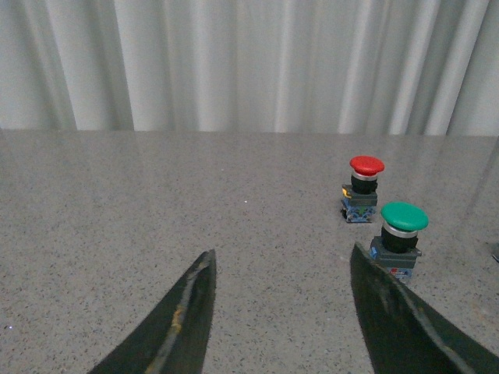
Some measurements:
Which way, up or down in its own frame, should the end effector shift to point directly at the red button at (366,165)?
In the gripper's own frame, pointing straight at the red button at (366,165) requires the gripper to move down.
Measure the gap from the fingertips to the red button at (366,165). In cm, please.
About 28.2 cm.
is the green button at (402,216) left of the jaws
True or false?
false
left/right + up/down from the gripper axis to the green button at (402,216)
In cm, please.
The gripper should go 12.2 cm to the right and 8.0 cm down.
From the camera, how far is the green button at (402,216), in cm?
Close to 26.3 cm.
